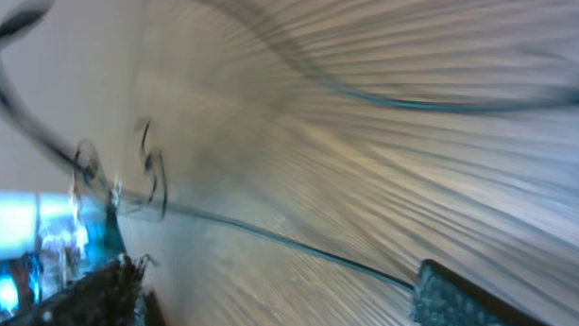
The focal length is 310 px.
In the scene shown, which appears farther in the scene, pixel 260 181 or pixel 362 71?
pixel 260 181

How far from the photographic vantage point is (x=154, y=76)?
2.041ft

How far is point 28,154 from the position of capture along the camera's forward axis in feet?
2.356

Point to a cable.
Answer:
(265, 235)

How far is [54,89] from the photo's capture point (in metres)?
0.712

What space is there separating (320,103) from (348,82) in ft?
0.093

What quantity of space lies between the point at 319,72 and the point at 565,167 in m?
0.159

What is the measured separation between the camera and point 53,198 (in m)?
0.774

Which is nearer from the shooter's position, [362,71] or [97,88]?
[362,71]

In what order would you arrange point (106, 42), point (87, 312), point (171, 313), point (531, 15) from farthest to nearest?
point (106, 42), point (171, 313), point (531, 15), point (87, 312)

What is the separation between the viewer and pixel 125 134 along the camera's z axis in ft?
2.708

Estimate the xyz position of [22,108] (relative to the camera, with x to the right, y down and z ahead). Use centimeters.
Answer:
(-61.9, -12.7, 68.9)

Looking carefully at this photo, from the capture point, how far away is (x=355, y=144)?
0.204 m

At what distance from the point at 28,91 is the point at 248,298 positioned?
2.458 ft

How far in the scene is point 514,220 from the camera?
0.438 feet

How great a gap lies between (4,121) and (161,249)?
1.706 ft

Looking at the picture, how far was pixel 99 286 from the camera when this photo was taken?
0.071m

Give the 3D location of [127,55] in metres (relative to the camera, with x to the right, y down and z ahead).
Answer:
(-0.421, -0.281, 0.783)
